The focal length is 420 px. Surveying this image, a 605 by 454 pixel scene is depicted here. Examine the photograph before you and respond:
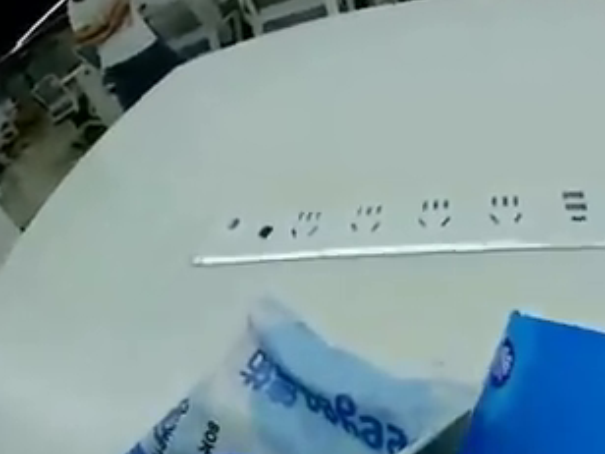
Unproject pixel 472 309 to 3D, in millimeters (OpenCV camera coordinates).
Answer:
(81, 39, 185)

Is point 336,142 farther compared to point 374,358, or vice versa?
point 336,142

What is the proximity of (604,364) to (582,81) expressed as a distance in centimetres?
32.6

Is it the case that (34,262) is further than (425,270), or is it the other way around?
(34,262)

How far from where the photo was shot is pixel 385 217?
25.7 cm

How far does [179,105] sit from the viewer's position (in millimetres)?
635

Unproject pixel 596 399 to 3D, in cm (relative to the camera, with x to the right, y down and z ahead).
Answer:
(7.6, 4.4, 8.1)

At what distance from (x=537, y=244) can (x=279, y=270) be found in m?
0.153

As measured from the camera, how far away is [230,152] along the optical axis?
16.49 inches

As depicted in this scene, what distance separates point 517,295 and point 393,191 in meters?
0.117

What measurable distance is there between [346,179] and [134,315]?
0.188 meters

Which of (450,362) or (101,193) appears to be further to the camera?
(101,193)

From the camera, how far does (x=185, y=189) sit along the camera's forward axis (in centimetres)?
39.9

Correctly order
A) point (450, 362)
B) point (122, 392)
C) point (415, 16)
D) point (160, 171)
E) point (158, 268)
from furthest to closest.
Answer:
point (415, 16) → point (160, 171) → point (158, 268) → point (122, 392) → point (450, 362)

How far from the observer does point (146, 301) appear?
297mm

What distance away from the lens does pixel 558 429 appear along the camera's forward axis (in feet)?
0.272

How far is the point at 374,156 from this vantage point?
31.4cm

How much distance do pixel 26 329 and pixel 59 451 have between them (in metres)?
0.181

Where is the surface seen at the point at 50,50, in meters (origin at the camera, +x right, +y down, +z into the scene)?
(-2.859, -2.024, 3.700)

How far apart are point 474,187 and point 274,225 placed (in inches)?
5.49

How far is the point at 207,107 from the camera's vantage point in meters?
0.566

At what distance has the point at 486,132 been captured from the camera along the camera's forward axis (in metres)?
0.286

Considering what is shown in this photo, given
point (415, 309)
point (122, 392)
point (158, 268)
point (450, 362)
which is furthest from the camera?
point (158, 268)
